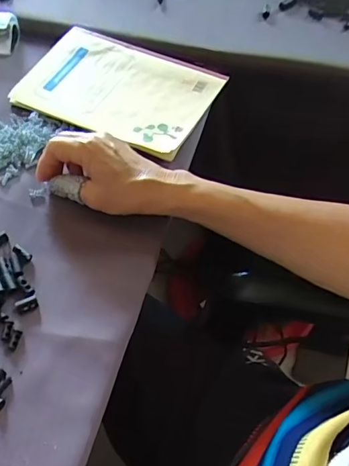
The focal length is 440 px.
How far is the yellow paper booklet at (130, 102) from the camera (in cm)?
48.6
